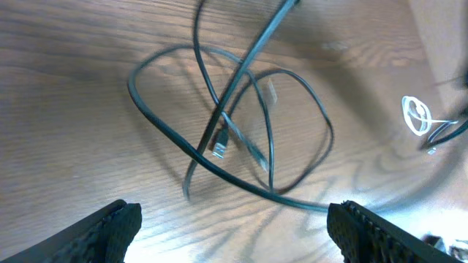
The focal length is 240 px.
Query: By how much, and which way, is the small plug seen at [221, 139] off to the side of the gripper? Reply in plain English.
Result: The side-to-side move that centers the gripper on the small plug seen at [221, 139] is 16 millimeters to the left.
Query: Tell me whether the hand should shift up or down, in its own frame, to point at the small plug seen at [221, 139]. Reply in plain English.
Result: In the gripper's own frame, the vertical direction toward the small plug seen at [221, 139] is down.
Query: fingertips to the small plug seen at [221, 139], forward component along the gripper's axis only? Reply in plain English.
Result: Counting only the direction the gripper points, the small plug seen at [221, 139] is ahead of the jaw tips by 175 millimeters.
